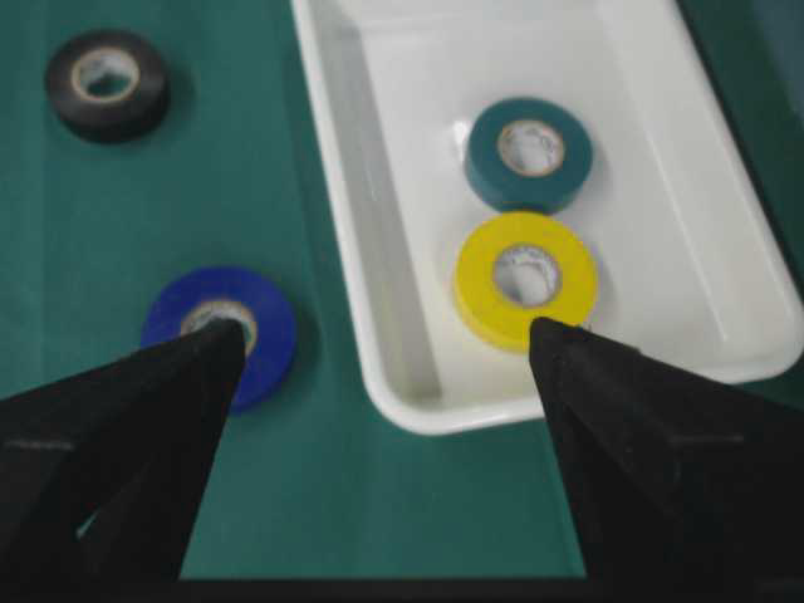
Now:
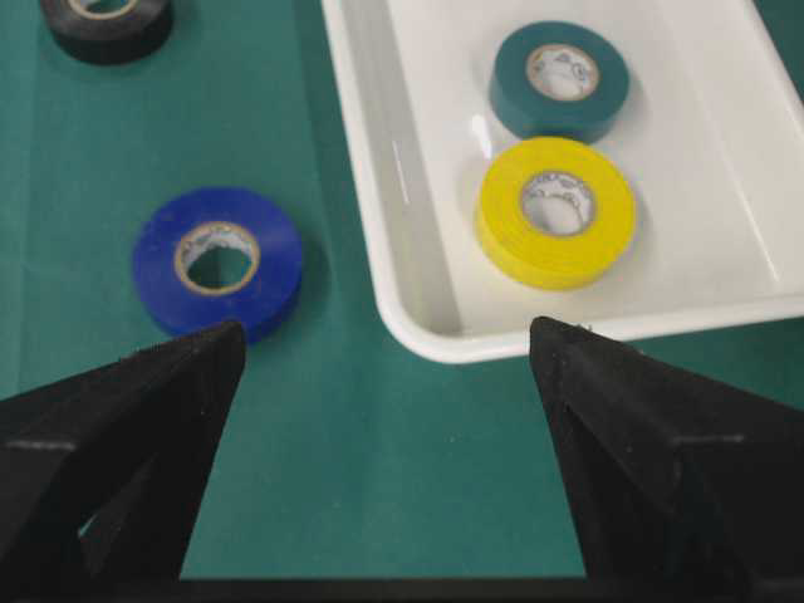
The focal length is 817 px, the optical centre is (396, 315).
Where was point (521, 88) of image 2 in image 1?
[493, 164]
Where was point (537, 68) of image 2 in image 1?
[507, 144]
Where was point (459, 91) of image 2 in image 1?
[436, 163]
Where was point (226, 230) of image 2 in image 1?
[227, 307]
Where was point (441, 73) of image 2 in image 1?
[420, 146]
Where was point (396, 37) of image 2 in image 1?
[378, 111]
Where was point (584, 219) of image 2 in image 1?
[551, 290]
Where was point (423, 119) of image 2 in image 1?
[404, 193]
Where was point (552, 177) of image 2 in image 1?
[521, 250]
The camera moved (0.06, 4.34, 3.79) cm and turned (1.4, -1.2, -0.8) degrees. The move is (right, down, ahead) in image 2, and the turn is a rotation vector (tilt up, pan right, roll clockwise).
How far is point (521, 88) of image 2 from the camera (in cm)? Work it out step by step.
In image 1: (493, 164)
Lens distortion: small
Corrected for the turn = (493, 164) rotated by (-1.4, 1.2, 0.8) degrees = (512, 186)
Shift in y = 186 - 88 = 98 px
Pixels from centre = 186 - 315 = -129 px
Depth = (focal length * move down - pixels from centre * move ahead) / shift = (817 * 4.34 - (-129) * 3.79) / 98 = (3545.78 - (-488.91)) / 98 = 4034.69 / 98 = 41.2 cm
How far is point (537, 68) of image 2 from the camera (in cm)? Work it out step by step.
In image 1: (507, 144)
Lens distortion: small
Corrected for the turn = (507, 144) rotated by (-1.4, 1.2, 0.8) degrees = (526, 166)
Shift in y = 166 - 68 = 98 px
Pixels from centre = 166 - 315 = -149 px
Depth = (focal length * move down - pixels from centre * move ahead) / shift = (817 * 4.34 - (-149) * 3.79) / 98 = (3545.78 - (-564.71)) / 98 = 4110.49 / 98 = 41.9 cm
